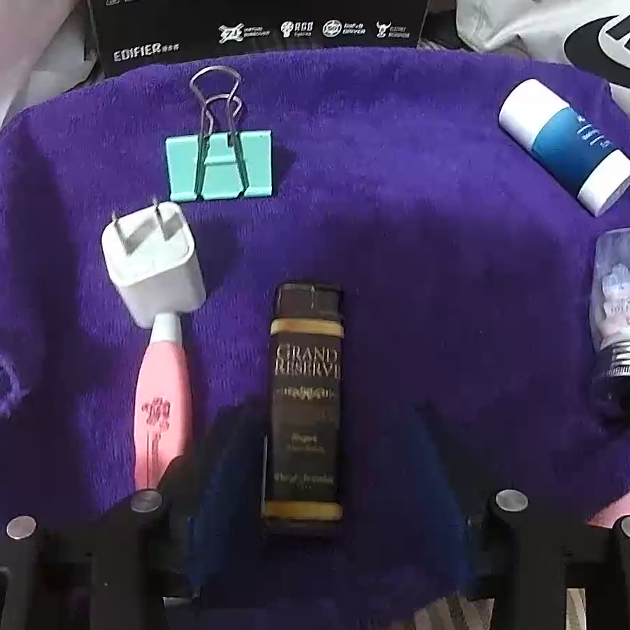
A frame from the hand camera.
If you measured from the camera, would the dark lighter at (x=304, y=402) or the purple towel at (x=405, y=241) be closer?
the dark lighter
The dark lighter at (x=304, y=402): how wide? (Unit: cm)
2.0 cm
